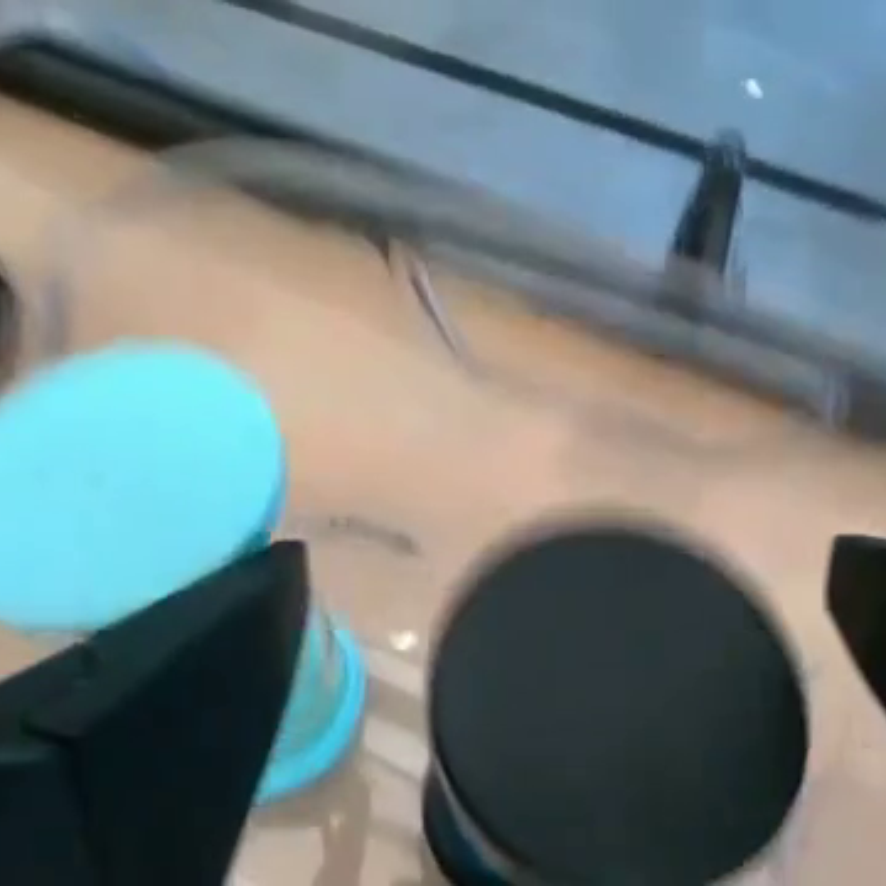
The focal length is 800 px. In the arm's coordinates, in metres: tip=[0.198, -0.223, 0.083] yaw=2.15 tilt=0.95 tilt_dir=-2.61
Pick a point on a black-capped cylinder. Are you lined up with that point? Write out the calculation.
Black-capped cylinder: pixel (618, 670)
Where the gripper would land if lowered straight down: (582, 575)
Offset right in the picture ≈ 0.004 m
Offset up in the picture ≈ -0.014 m
Picture right, in the arm's axes = (cos(yaw), sin(yaw)) = (cos(2.15), sin(2.15)) = (-0.547, 0.837)
Picture up, in the arm's axes = (-sin(yaw), cos(yaw)) = (-0.837, -0.547)
Move = offset right × picture right + offset up × picture up = 0.004 × (-0.547, 0.837) + (-0.014) × (-0.837, -0.547) = (0.010, 0.011) m
New position = tip + move = (0.198, -0.223) + (0.010, 0.011) = (0.208, -0.212) m
Distance to move = √(0.010² + 0.011²) = 0.015 m
Lined up (within 0.02 m)? 0.015 < 0.02, so yes
